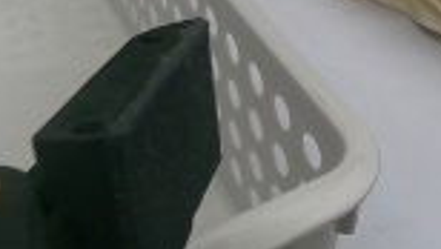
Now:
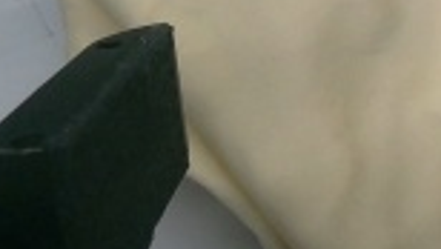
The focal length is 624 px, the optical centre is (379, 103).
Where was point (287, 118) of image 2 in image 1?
out of view
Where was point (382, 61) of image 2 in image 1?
out of view
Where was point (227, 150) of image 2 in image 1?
out of view
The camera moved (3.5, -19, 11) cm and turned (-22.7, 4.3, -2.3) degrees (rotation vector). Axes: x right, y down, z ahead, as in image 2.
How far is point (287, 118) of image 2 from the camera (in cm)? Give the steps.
Match in image 1: out of view, so can't triangulate
Depth by eye ≈ 13.3 cm
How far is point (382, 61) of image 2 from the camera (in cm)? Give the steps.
Match in image 1: out of view, so can't triangulate
Depth by eye ≈ 15.1 cm
